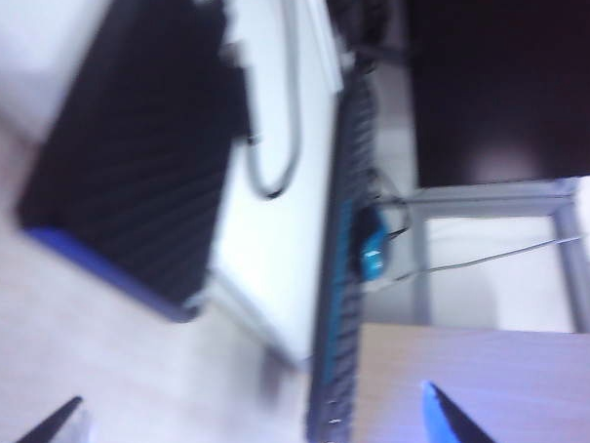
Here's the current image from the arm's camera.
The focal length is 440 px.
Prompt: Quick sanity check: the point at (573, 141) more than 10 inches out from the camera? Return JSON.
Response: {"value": true}

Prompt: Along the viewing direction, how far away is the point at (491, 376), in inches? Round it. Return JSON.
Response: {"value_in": 25}

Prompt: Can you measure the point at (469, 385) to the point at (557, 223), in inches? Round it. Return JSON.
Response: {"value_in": 16}

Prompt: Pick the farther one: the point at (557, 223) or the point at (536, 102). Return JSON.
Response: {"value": "point at (557, 223)"}

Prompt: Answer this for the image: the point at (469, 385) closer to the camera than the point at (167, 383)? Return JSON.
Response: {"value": false}

